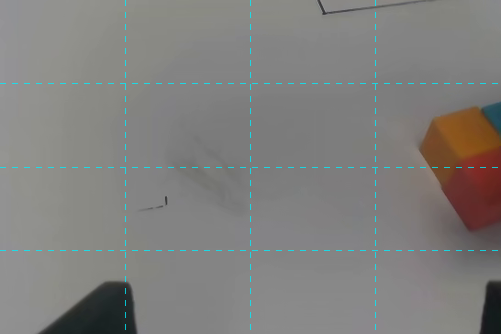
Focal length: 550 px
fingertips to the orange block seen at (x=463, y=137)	11 inches
